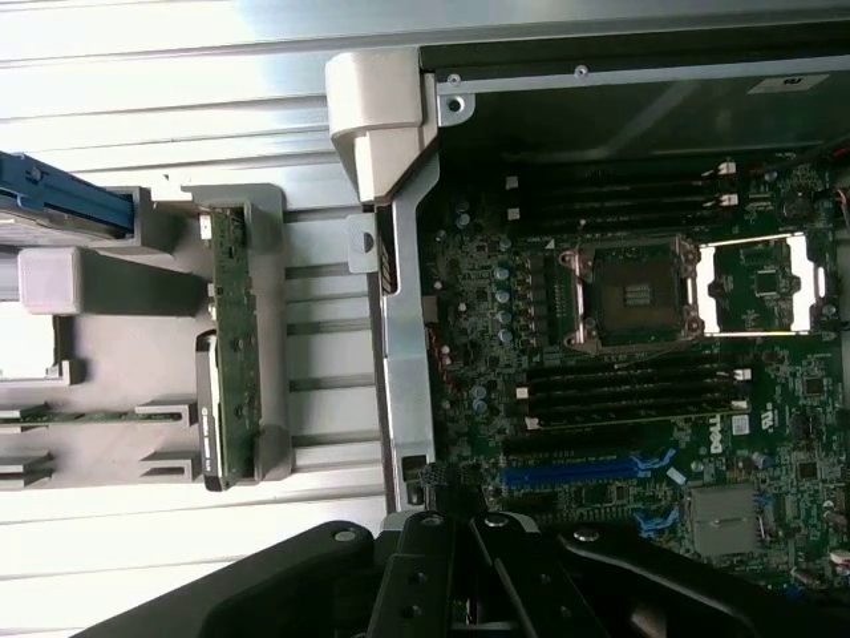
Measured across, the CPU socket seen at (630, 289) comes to 9 centimetres.
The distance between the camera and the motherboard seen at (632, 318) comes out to 35 centimetres.
